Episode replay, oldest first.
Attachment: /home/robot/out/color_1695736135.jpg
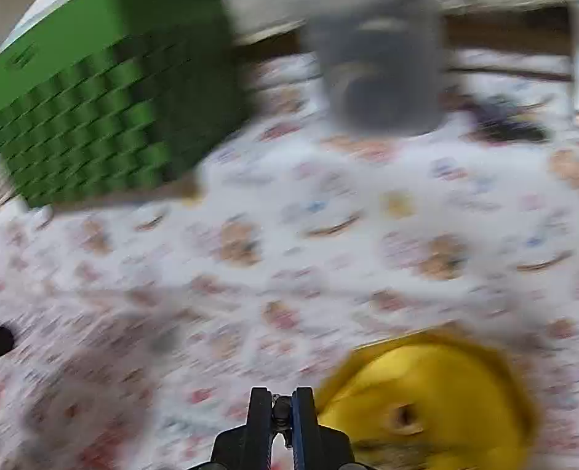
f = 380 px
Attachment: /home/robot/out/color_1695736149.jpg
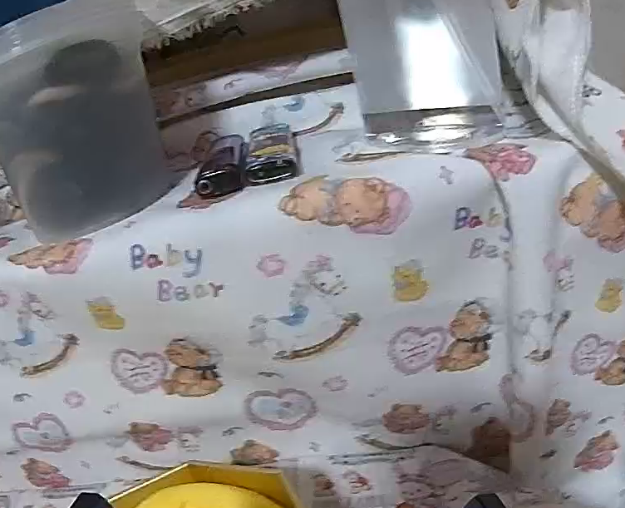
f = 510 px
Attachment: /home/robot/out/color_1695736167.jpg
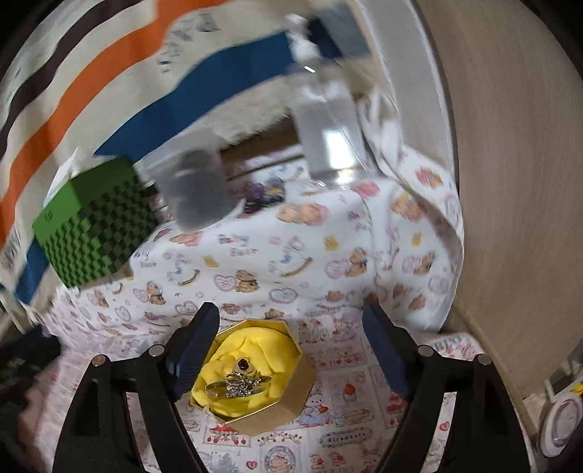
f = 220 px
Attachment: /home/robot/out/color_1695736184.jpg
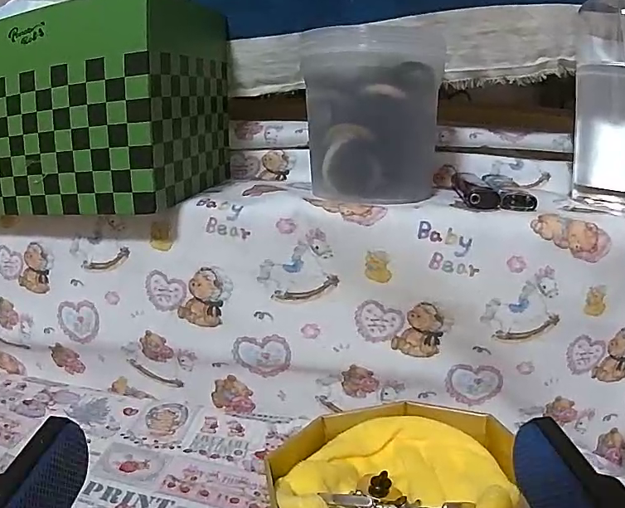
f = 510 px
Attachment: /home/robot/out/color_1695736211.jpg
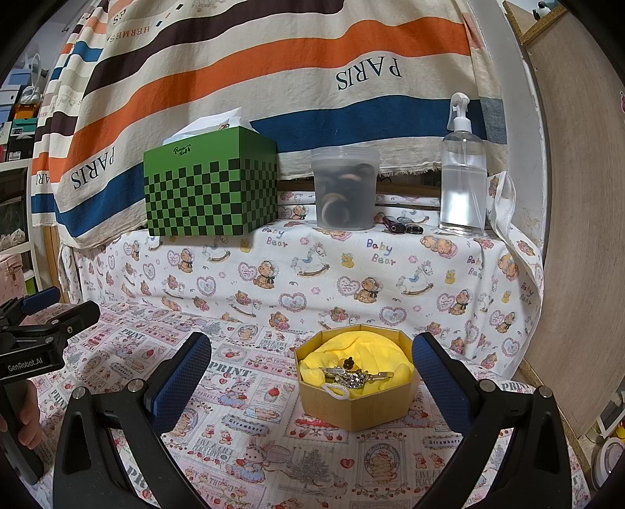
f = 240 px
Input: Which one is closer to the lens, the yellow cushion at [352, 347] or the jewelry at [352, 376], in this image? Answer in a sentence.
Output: Checking the yellow cushion at [352, 347] against the jewelry at [352, 376], the one with less depth is the jewelry.
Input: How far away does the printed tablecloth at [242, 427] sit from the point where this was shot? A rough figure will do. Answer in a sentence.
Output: The depth of the printed tablecloth at [242, 427] is 17 centimetres.
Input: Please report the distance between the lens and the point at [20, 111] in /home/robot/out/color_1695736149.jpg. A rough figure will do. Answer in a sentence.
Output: The point at [20, 111] in /home/robot/out/color_1695736149.jpg has a depth from the camera of 19 centimetres.
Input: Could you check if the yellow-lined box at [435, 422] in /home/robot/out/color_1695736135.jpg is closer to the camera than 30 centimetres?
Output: yes
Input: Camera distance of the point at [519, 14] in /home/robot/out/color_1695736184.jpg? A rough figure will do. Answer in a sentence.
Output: The camera sees the point at [519, 14] in /home/robot/out/color_1695736184.jpg at a depth of 30 centimetres.
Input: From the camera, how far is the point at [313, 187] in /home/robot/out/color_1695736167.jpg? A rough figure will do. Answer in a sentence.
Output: The range from the camera to the point at [313, 187] in /home/robot/out/color_1695736167.jpg is 24 centimetres.
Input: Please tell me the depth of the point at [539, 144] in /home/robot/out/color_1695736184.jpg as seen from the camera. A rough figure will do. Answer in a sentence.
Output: The camera depth at the point at [539, 144] in /home/robot/out/color_1695736184.jpg is 36 centimetres.
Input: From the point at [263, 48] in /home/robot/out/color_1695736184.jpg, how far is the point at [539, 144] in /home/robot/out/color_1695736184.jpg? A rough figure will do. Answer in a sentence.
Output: The actual distance between the point at [263, 48] in /home/robot/out/color_1695736184.jpg and the point at [539, 144] in /home/robot/out/color_1695736184.jpg is close to 22 centimetres.
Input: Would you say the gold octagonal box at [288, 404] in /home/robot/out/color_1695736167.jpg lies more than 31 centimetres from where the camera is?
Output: no
